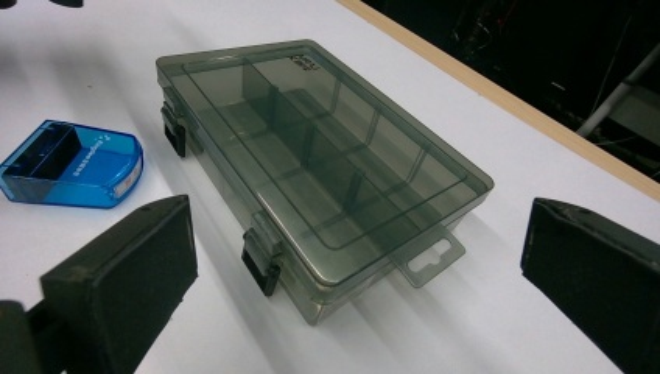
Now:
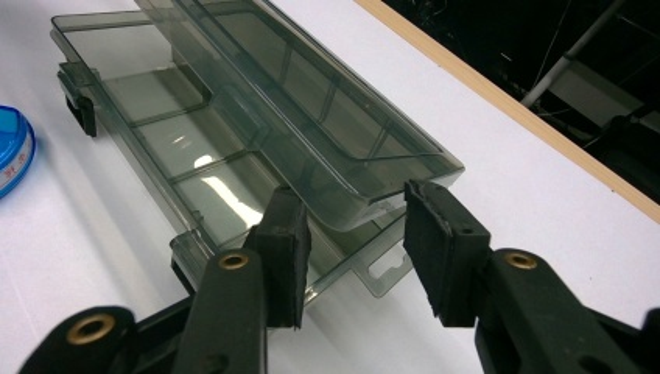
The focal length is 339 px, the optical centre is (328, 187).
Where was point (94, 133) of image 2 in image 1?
[183, 154]
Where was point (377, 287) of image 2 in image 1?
[416, 278]
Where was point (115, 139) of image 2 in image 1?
[200, 158]
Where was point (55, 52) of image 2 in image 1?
[155, 93]
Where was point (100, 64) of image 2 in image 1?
[190, 99]
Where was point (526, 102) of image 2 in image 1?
[583, 130]
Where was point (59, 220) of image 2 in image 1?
hidden
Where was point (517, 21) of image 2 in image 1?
[568, 49]
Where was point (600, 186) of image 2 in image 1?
[654, 207]
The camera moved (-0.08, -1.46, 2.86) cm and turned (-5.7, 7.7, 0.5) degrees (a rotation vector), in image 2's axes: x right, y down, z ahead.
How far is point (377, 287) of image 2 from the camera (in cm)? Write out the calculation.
Match in image 1: (416, 278)
Lens distortion: small
Without the rotation = (416, 278) rotated by (5.7, -7.7, -0.5) degrees = (368, 240)
Shift in y = 240 - 287 = -47 px
Pixels from centre = 240 - 187 = 53 px
Depth = (focal length * move down - pixels from centre * move ahead) / shift = (339 * (-1.46) - 53 * 2.86) / (-47) = (-494.94 - 151.58) / (-47) = -646.52 / (-47) = 13.8 cm
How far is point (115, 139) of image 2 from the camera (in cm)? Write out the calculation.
Match in image 1: (200, 158)
Lens distortion: small
Without the rotation = (200, 158) rotated by (5.7, -7.7, -0.5) degrees = (142, 122)
Shift in x = 142 - 115 = 27 px
Pixels from centre = 142 - 328 = -186 px
Depth = (focal length * move right - pixels from centre * move ahead) / shift = (339 * (-0.08) - (-186) * 2.86) / 27 = (-27.12 - (-531.96)) / 27 = 504.84 / 27 = 18.7 cm
